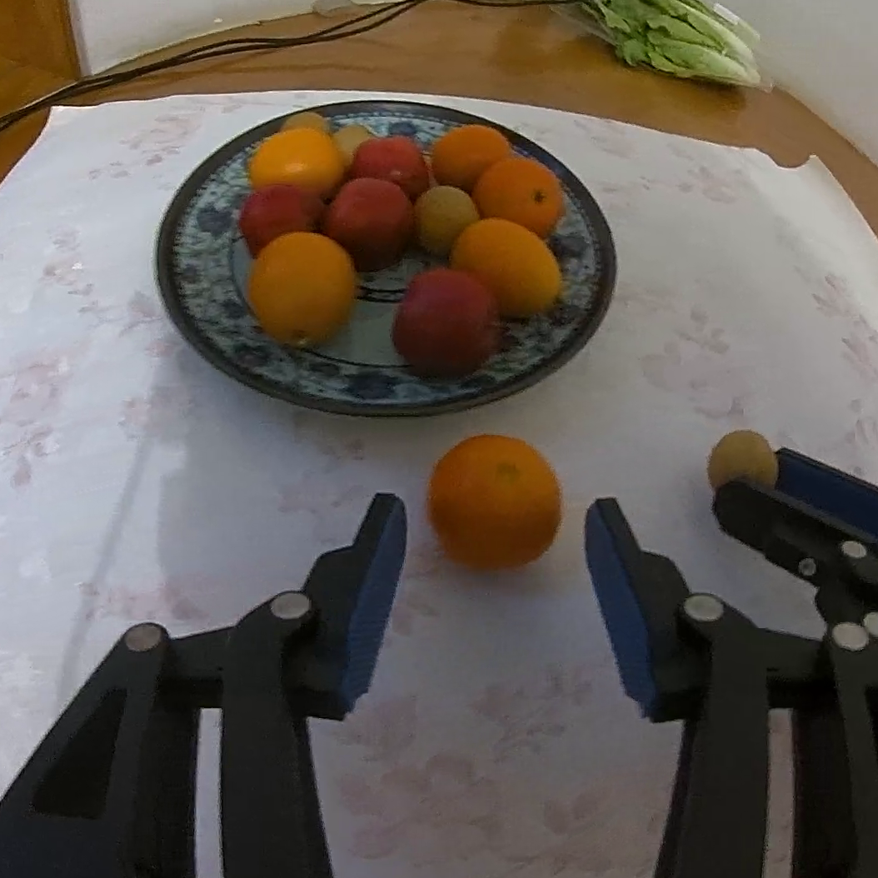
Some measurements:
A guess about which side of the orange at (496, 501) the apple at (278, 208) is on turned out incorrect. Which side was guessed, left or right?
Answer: right
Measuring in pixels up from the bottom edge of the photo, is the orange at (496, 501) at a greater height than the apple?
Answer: no
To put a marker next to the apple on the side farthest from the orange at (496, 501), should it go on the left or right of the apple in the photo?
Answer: left
